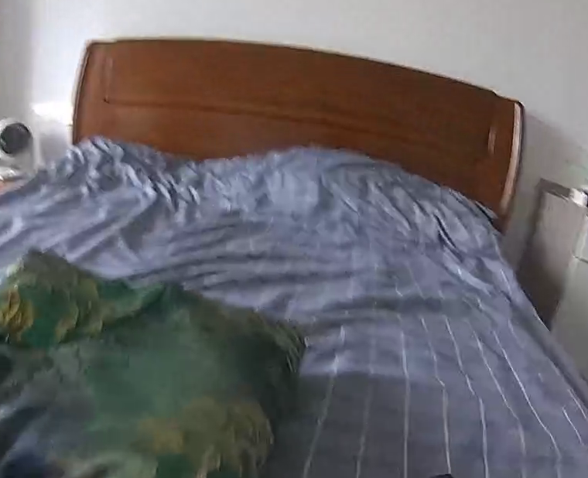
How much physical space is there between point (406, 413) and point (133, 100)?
1.72 meters

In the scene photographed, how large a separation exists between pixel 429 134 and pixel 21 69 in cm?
188.4

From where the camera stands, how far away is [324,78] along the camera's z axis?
1.77 m

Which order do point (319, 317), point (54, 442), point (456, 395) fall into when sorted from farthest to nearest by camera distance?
point (319, 317), point (456, 395), point (54, 442)

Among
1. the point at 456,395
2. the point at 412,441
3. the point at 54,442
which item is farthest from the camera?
the point at 456,395

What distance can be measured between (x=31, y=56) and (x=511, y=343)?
7.519 ft

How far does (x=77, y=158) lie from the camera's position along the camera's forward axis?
147.9 cm

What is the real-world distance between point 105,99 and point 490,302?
5.405ft

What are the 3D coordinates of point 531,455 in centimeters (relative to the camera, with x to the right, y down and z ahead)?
(28.8, 23.2, 46.8)

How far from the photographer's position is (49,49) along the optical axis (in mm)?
1945

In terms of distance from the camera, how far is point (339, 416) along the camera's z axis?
18.94 inches

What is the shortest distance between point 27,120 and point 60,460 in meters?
2.25

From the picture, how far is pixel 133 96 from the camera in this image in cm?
183.9

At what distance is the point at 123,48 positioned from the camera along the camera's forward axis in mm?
1820

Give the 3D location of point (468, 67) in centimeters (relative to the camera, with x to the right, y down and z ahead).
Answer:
(72.2, -72.1, 178.1)

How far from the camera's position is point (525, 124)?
1.81 m

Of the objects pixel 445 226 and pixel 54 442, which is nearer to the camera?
pixel 54 442

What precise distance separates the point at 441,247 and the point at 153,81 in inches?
50.26

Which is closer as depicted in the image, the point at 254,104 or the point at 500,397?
the point at 500,397

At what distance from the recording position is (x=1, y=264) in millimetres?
727

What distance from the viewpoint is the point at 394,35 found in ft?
5.86

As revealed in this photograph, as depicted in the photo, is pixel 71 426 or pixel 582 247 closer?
pixel 71 426

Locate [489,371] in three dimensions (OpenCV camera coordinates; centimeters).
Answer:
(31.4, 19.2, 68.8)
